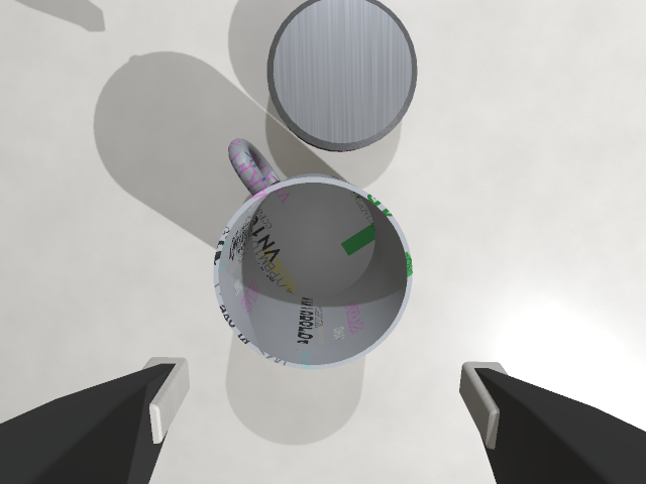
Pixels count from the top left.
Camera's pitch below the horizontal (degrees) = 79
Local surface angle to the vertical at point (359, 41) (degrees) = 90
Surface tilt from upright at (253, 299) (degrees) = 0
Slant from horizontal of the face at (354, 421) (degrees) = 0
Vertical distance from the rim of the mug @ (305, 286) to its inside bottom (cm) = 9.8
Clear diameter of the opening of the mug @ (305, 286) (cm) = 8.4
